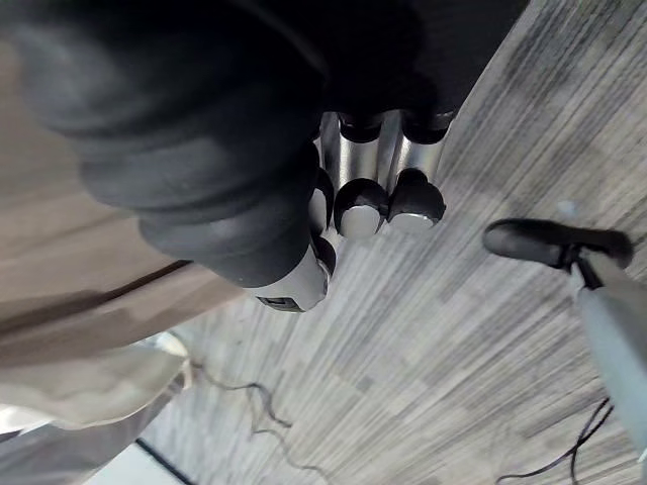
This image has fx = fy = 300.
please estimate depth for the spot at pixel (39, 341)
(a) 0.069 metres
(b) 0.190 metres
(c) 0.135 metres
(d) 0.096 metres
b

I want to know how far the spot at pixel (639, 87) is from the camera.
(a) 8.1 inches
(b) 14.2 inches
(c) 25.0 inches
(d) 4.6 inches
b

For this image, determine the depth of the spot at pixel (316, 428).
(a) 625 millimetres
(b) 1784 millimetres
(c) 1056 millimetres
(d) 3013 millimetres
c

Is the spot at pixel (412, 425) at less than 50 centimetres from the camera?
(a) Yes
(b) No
b

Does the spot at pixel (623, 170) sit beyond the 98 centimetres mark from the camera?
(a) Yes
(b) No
b

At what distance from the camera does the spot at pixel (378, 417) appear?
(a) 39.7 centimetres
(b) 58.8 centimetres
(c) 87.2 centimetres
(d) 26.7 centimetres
c

